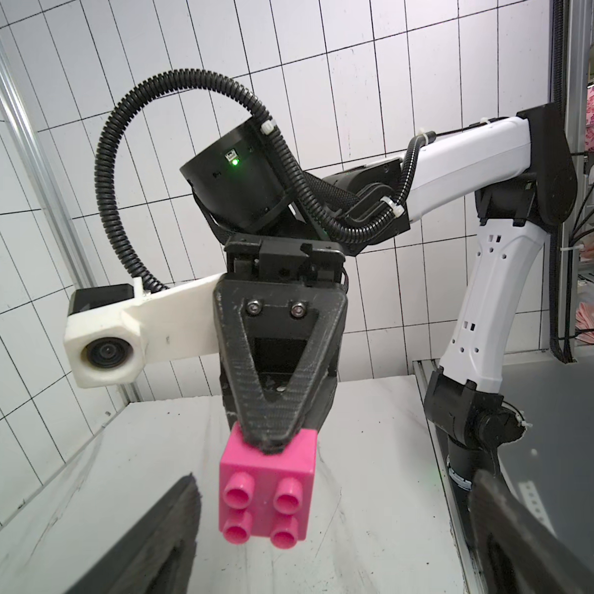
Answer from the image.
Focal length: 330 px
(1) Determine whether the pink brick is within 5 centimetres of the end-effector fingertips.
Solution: yes
